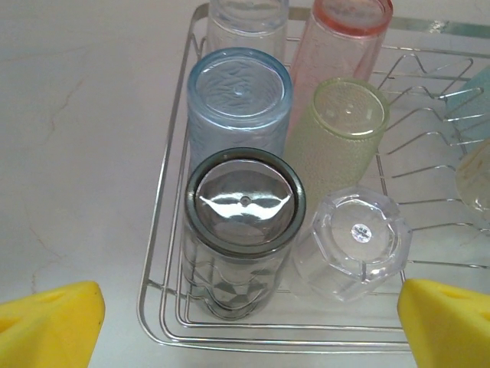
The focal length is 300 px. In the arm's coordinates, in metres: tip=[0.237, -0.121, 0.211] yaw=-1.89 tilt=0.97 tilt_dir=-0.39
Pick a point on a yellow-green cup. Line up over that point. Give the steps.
Yellow-green cup: pixel (348, 115)
Where the gripper would land: (227, 333)
Gap right in the image ≈ 0.076 m
Gap up in the image ≈ 0.129 m
Image right, in the arm's axes = (cos(yaw), sin(yaw)) = (cos(-1.89), sin(-1.89)) = (-0.314, -0.949)
Image up, in the arm's axes = (-sin(yaw), cos(yaw)) = (0.949, -0.314)
Move = gap right × image right + gap up × image up = 0.076 × (-0.314, -0.949) + 0.129 × (0.949, -0.314) = (0.099, -0.113) m
Goal = tip + move = (0.237, -0.121) + (0.099, -0.113) = (0.336, -0.234) m
Length of the move = √(0.099² + (-0.113)²) = 0.150 m
Lined up before the move (within 0.02 m)? 0.150 ≥ 0.02, so no
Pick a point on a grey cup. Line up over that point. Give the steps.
Grey cup: pixel (244, 207)
Where the gripper would land: (227, 333)
Gap right in the image ≈ 0.001 m
Gap up in the image ≈ 0.048 m
Image right, in the arm's axes = (cos(yaw), sin(yaw)) = (cos(-1.89), sin(-1.89)) = (-0.314, -0.949)
Image up, in the arm's axes = (-sin(yaw), cos(yaw)) = (0.949, -0.314)
Move = gap right × image right + gap up × image up = 0.001 × (-0.314, -0.949) + 0.048 × (0.949, -0.314) = (0.045, -0.016) m
Goal = tip + move = (0.237, -0.121) + (0.045, -0.016) = (0.282, -0.137) m
Length of the move = √(0.045² + (-0.016)²) = 0.048 m
Lined up before the move (within 0.02 m)? 0.048 ≥ 0.02, so no
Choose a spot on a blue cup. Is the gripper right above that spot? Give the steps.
Blue cup: pixel (240, 92)
Where the gripper would land: (227, 333)
Gap right in the image ≈ -0.002 m
Gap up in the image ≈ 0.123 m
Image right, in the arm's axes = (cos(yaw), sin(yaw)) = (cos(-1.89), sin(-1.89)) = (-0.314, -0.949)
Image up, in the arm's axes = (-sin(yaw), cos(yaw)) = (0.949, -0.314)
Move = gap right × image right + gap up × image up = -0.002 × (-0.314, -0.949) + 0.123 × (0.949, -0.314) = (0.117, -0.037) m
Goal = tip + move = (0.237, -0.121) + (0.117, -0.037) = (0.354, -0.158) m
Length of the move = √(0.117² + (-0.037)²) = 0.123 m
Lined up (within 0.02 m)? 0.123 ≥ 0.02, so no
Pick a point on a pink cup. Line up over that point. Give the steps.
Pink cup: pixel (348, 14)
Where the gripper would land: (227, 333)
Gap right in the image ≈ 0.079 m
Gap up in the image ≈ 0.202 m
Image right, in the arm's axes = (cos(yaw), sin(yaw)) = (cos(-1.89), sin(-1.89)) = (-0.314, -0.949)
Image up, in the arm's axes = (-sin(yaw), cos(yaw)) = (0.949, -0.314)
Move = gap right × image right + gap up × image up = 0.079 × (-0.314, -0.949) + 0.202 × (0.949, -0.314) = (0.167, -0.138) m
Goal = tip + move = (0.237, -0.121) + (0.167, -0.138) = (0.404, -0.259) m
Length of the move = √(0.167² + (-0.138)²) = 0.217 m
Lined up before the move (within 0.02 m)? 0.217 ≥ 0.02, so no
